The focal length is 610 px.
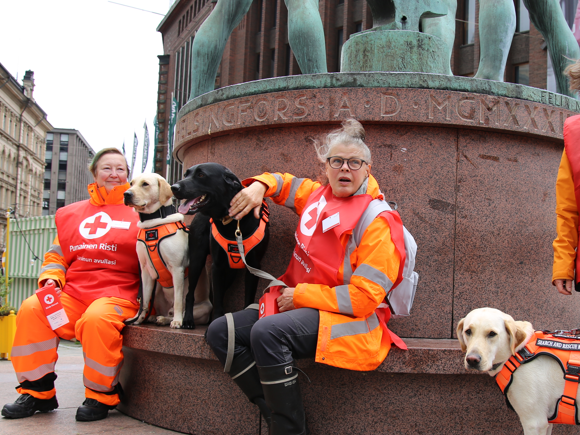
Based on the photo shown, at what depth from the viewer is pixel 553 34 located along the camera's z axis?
16.6 ft

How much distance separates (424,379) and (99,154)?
2934 mm

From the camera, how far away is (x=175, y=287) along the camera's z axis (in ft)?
13.1

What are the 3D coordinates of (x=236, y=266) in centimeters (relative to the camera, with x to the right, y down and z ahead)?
(-32, 30, 371)

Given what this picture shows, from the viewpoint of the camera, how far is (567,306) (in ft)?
12.7

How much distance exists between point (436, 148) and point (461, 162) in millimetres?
178

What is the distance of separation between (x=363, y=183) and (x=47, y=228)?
45.8 ft

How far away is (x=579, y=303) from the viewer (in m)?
4.02

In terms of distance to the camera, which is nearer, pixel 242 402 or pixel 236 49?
pixel 242 402

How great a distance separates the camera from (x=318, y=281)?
322 centimetres

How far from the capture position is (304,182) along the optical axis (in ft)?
11.8

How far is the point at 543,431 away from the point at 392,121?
1994mm

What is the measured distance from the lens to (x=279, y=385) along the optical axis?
285 centimetres

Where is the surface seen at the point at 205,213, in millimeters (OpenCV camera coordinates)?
(-498, -17, 3713)

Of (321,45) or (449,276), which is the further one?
(321,45)

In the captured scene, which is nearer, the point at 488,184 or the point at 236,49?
the point at 488,184

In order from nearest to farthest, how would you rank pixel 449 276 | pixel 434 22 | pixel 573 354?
1. pixel 573 354
2. pixel 449 276
3. pixel 434 22

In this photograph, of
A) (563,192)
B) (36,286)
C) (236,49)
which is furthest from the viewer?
(236,49)

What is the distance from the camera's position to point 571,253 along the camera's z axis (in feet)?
9.28

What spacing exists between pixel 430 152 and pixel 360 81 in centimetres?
65

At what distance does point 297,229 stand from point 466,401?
1.37 metres

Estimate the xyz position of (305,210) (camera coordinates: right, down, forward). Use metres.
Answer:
(0.09, -0.04, 3.40)

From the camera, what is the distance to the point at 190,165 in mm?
4881
